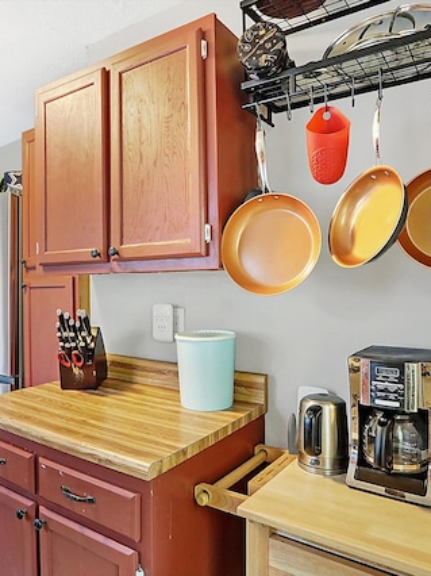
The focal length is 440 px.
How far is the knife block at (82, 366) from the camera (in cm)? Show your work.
Opposite edges: (93, 326), (93, 389)
Real size: about 25.2 cm
Size in the image = 389 - 326 = 63 px
Distance = focal length * real size / size in the image = 440 * 25.2 / 63 = 176.0 cm
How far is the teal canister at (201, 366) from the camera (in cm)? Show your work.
Opposite edges: (205, 330), (205, 411)
Real size: about 26.9 cm
Size in the image = 411 - 330 = 81 px
Distance = focal length * real size / size in the image = 440 * 26.9 / 81 = 146.1 cm
